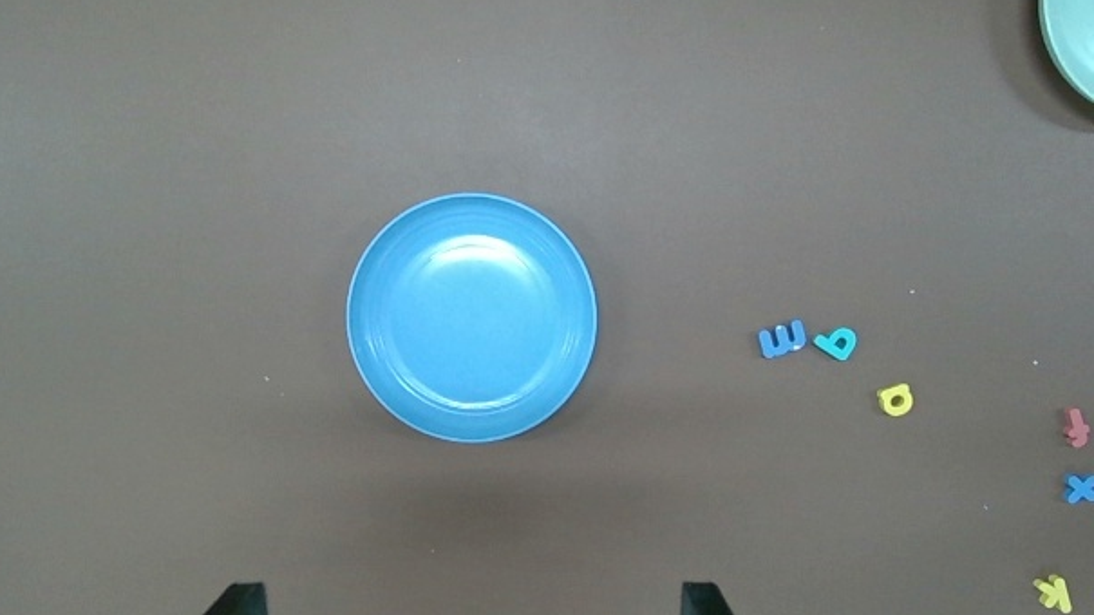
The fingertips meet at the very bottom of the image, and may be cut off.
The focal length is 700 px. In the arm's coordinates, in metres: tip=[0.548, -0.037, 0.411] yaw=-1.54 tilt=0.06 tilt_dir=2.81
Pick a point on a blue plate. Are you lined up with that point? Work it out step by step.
Blue plate: pixel (472, 297)
Spot straight below the gripper: (519, 338)
Offset right in the image ~ -0.037 m
Offset up in the image ~ 0.034 m
Image right, in the arm's axes = (cos(yaw), sin(yaw)) = (cos(-1.54), sin(-1.54)) = (0.031, -1.000)
Image up, in the arm's axes = (-sin(yaw), cos(yaw)) = (1.000, 0.031)
Move = offset right * image right + offset up * image up = -0.037 * (0.031, -1.000) + 0.034 * (1.000, 0.031) = (0.033, 0.038) m
New position = tip + move = (0.548, -0.037) + (0.033, 0.038) = (0.581, 0.001) m
Distance to move = sqrt(0.033**2 + 0.038**2) = 0.050 m
Lined up (within 0.02 m)? 0.050 >= 0.02, so no
